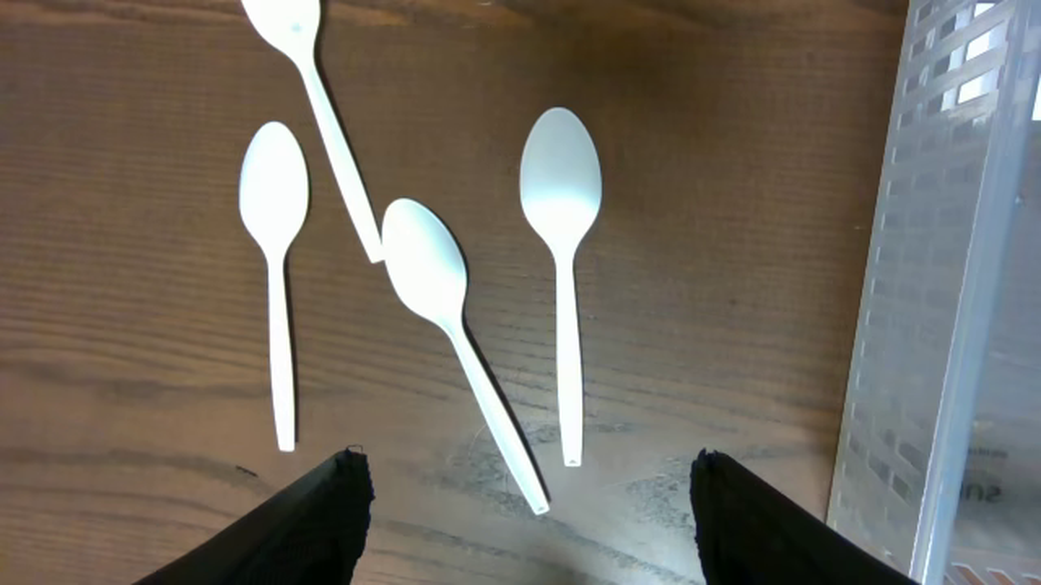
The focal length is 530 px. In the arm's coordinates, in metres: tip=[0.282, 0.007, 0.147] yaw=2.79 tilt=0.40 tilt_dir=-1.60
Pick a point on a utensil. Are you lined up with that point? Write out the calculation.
Utensil: pixel (558, 161)
Spot straight below the gripper: (566, 338)
Gap right in the image ≈ -0.005 m
Gap up in the image ≈ 0.082 m
Image right, in the arm's axes = (cos(yaw), sin(yaw)) = (cos(2.79), sin(2.79)) = (-0.939, 0.344)
Image up, in the arm's axes = (-sin(yaw), cos(yaw)) = (-0.344, -0.939)
Move = gap right · image right + gap up · image up = -0.005 · (-0.939, 0.344) + 0.082 · (-0.344, -0.939) = (-0.024, -0.079) m
Target = tip + move = (0.282, 0.007) + (-0.024, -0.079) = (0.258, -0.072) m
Length of the move = √((-0.024)² + (-0.079)²) = 0.083 m
Lined up (within 0.02 m)? 0.083 ≥ 0.02, so no
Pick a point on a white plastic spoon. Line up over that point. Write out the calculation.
White plastic spoon: pixel (272, 181)
Spot straight below the gripper: (566, 338)
Gap right in the image ≈ -0.148 m
Gap up in the image ≈ 0.076 m
Image right, in the arm's axes = (cos(yaw), sin(yaw)) = (cos(2.79), sin(2.79)) = (-0.939, 0.344)
Image up, in the arm's axes = (-sin(yaw), cos(yaw)) = (-0.344, -0.939)
Move = gap right · image right + gap up · image up = -0.148 · (-0.939, 0.344) + 0.076 · (-0.344, -0.939) = (0.113, -0.122) m
Target = tip + move = (0.282, 0.007) + (0.113, -0.122) = (0.395, -0.115) m
Length of the move = √(0.113² + (-0.122)²) = 0.166 m
Lined up before moving (within 0.02 m)? 0.166 ≥ 0.02, so no
